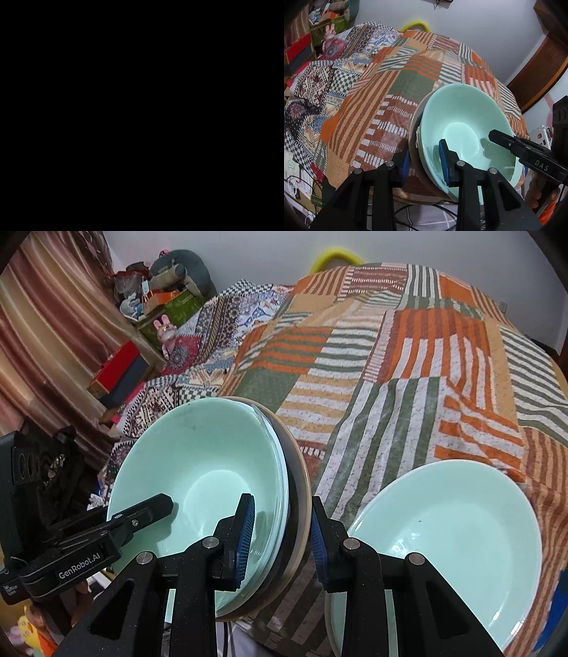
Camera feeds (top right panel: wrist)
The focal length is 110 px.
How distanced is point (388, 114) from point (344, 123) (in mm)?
119

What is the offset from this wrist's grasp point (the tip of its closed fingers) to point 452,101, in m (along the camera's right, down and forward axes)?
(0.034, -0.052, 0.009)

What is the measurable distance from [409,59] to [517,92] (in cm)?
229.7

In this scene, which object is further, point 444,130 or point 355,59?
point 355,59

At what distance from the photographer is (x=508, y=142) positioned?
11.2 cm

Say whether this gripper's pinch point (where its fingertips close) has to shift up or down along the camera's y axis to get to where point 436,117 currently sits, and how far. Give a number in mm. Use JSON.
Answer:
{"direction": "up", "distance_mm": 32}

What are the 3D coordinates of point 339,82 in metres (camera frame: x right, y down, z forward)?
(-0.368, -0.137, 0.337)

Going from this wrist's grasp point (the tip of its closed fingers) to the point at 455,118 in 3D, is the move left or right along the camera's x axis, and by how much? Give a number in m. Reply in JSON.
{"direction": "right", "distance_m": 0.041}

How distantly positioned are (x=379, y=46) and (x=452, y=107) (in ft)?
2.031

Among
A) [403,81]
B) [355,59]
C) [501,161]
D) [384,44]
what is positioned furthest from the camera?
[384,44]

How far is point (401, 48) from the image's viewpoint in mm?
471

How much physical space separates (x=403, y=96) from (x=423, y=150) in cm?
18.1

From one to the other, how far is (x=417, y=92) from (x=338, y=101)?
0.345 metres

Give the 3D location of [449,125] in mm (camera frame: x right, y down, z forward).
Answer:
(32, 15, 149)

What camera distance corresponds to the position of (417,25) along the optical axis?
1055 millimetres

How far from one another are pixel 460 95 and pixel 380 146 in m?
0.156

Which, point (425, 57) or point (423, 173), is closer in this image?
point (423, 173)

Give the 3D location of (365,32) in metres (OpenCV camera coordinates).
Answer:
(-0.425, -0.581, 0.514)

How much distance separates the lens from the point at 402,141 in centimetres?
19.4

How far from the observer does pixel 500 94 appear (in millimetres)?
400

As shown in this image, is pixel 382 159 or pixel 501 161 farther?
pixel 382 159

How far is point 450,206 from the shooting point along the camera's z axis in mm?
154

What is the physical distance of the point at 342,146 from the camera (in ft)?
0.565

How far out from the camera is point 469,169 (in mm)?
68

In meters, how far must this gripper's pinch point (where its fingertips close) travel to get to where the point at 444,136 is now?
0.028

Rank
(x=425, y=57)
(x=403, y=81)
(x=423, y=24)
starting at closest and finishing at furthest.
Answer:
(x=403, y=81), (x=425, y=57), (x=423, y=24)

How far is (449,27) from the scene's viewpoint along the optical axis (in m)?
1.098
